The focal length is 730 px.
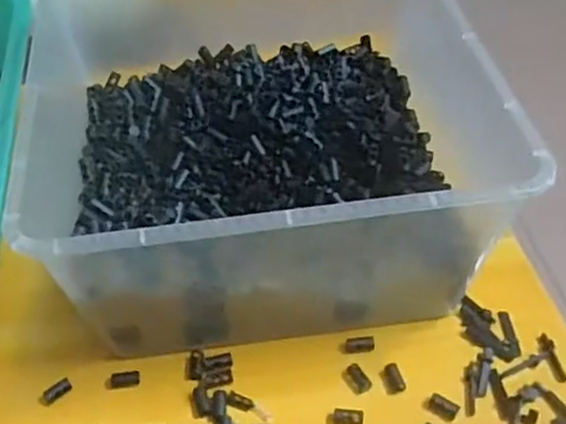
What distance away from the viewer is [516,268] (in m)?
0.521

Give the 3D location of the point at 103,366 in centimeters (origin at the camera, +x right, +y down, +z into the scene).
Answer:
(-11.9, 10.2, 47.7)

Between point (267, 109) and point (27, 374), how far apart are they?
265 mm

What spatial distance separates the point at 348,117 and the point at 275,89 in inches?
2.56

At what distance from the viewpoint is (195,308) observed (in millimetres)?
493

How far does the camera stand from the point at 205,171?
1.802 ft

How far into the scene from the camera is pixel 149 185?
1.775 ft

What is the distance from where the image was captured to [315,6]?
84.3cm

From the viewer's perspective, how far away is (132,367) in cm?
47.6

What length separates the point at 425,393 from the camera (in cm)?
45.9

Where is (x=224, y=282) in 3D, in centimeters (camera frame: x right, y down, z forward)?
(-4.0, 4.8, 50.0)

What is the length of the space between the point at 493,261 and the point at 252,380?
0.638 ft

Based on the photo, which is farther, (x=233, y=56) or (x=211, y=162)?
(x=233, y=56)

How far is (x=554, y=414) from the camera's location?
17.67 inches

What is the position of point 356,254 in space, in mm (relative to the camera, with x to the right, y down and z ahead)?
(50, 29, 497)

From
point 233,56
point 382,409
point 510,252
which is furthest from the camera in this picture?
point 233,56

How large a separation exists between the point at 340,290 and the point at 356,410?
8.3 centimetres

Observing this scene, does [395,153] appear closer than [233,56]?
Yes

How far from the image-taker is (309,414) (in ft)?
1.488

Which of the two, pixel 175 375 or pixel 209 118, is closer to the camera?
pixel 175 375

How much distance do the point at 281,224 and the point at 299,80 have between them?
23.9 cm

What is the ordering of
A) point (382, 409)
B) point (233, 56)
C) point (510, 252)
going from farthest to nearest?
point (233, 56), point (510, 252), point (382, 409)

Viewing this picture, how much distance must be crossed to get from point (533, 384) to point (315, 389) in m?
0.138
